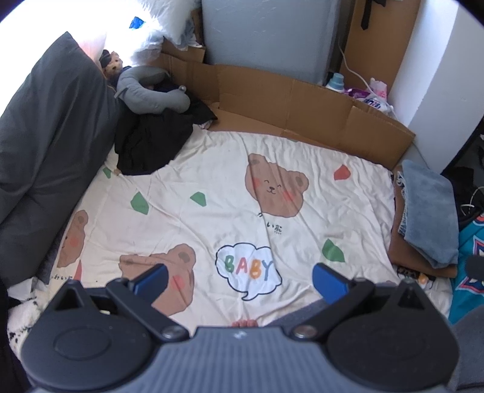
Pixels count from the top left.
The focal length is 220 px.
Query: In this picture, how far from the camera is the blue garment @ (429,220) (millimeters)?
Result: 411
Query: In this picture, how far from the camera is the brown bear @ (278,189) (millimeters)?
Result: 609
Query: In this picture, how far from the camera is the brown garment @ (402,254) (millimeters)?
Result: 457
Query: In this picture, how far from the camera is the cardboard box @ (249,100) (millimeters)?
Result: 732
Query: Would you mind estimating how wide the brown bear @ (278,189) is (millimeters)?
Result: 170
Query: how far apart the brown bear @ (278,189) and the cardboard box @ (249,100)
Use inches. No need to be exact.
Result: 14
